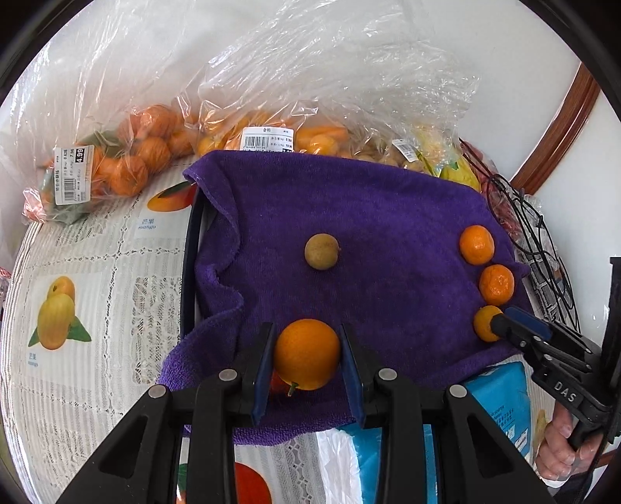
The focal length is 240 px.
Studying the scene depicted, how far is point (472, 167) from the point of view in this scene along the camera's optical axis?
280 mm

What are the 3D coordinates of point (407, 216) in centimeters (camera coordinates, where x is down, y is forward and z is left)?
(-5.8, 23.7, -10.8)

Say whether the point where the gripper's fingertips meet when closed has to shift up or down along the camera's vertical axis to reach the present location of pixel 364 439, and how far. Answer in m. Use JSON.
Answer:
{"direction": "down", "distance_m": 0.038}

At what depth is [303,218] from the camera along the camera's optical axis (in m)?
0.202

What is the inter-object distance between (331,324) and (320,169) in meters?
0.140

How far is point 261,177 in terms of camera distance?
19.8cm

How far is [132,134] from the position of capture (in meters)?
0.154

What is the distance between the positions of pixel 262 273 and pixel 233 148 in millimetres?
133

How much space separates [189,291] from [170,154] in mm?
177

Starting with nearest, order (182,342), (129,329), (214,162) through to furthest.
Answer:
1. (182,342)
2. (129,329)
3. (214,162)

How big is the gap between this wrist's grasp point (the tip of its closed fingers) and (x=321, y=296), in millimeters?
43

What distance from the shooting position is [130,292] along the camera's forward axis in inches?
5.47

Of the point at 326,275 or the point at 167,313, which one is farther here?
the point at 326,275

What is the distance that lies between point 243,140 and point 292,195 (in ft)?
0.247

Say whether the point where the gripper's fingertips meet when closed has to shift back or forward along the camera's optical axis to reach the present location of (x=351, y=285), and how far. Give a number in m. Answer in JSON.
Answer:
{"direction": "forward", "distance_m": 0.049}

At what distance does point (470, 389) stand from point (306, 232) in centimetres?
16.8

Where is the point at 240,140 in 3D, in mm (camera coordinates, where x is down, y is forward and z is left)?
(-125, 202, 65)

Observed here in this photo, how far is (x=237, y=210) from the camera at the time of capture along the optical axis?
0.615 feet

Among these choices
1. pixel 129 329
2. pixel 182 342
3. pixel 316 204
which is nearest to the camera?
pixel 182 342

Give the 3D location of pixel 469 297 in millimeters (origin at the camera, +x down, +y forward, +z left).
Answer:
(29, 200, -163)

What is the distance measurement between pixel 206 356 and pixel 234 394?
0.166ft

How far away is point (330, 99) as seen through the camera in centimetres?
18.5

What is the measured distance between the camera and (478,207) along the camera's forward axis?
0.805 feet

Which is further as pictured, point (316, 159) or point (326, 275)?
point (316, 159)

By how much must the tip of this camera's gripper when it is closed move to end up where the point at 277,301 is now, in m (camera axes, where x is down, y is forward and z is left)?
(-0.013, 0.030, 0.020)

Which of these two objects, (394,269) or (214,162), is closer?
(214,162)

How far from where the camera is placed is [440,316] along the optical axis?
0.183 meters
